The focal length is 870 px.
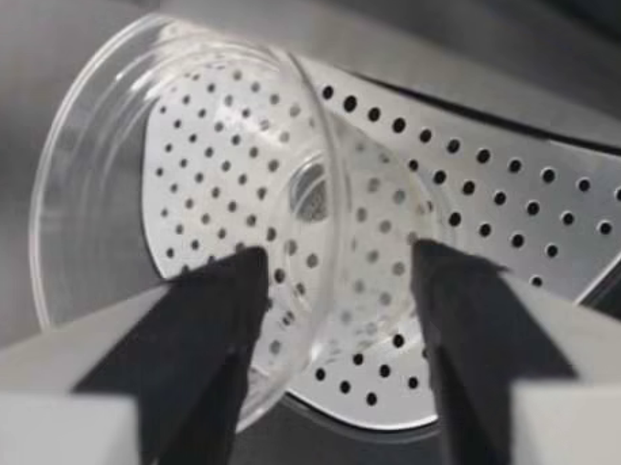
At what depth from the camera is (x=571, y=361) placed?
7.0cm

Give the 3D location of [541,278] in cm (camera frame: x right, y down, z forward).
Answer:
(5.5, 1.1, 20.5)

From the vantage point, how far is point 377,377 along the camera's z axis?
9.14 inches

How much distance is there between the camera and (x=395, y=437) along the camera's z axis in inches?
9.17

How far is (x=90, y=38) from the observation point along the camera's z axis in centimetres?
36.4

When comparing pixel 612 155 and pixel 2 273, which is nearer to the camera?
pixel 612 155

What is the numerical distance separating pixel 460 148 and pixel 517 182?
0.018m

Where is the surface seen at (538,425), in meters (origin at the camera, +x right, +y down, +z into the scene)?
(0.016, 0.014, 0.061)

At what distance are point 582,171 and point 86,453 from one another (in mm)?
164

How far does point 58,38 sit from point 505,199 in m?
0.238

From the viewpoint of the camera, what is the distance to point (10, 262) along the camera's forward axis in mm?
382

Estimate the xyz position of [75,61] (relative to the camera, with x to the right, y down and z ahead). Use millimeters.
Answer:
(-100, -72, 368)

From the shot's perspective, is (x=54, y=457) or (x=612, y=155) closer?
(x=54, y=457)

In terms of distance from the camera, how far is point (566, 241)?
0.202 m

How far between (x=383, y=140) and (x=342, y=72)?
0.025 metres

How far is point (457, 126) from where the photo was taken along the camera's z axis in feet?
0.730

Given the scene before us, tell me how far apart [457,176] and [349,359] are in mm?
59

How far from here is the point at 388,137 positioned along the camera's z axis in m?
0.235

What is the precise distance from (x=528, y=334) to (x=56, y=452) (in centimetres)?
4.1

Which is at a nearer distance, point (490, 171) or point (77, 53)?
point (490, 171)

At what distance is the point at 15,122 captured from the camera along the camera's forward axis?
1.279 ft

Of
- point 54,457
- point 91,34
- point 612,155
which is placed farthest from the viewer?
point 91,34

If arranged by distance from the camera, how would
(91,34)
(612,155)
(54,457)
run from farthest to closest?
1. (91,34)
2. (612,155)
3. (54,457)
